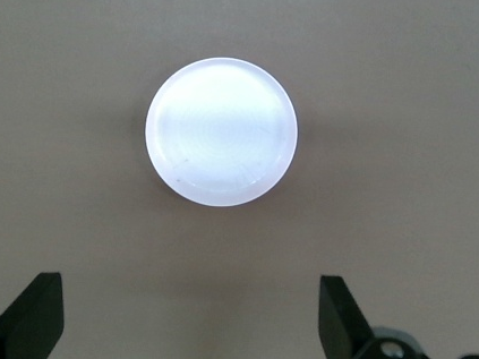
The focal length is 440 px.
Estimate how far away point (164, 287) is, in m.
0.59
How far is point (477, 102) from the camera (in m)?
0.55
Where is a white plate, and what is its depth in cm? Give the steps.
Pixel: (222, 118)
Opposite edges: (146, 131), (297, 131)
Size in the image = 297 - 146 = 151 px
True size: about 18.4 cm
Depth = focal length * true size / size in the image = 440 * 18.4 / 151 = 53.6 cm
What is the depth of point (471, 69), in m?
0.54
